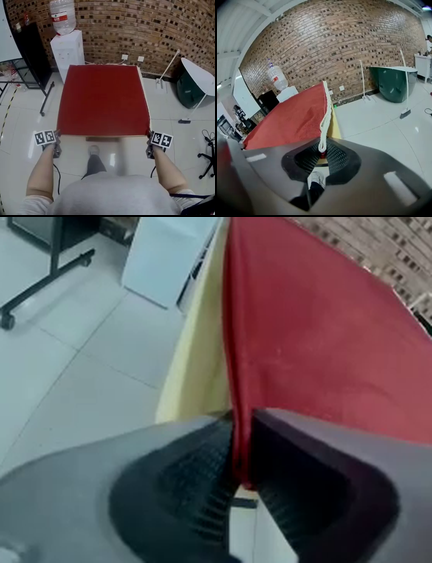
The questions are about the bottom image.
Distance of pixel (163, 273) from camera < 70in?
Yep.

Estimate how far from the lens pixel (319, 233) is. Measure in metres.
The camera is 0.996m from pixel (319, 233).

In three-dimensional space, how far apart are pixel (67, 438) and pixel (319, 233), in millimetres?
Somewhere around 1463mm.

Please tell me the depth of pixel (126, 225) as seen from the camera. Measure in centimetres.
115.5cm.

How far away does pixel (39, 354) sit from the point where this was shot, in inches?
31.2in from the camera.

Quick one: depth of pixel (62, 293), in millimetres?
Close to 934mm.

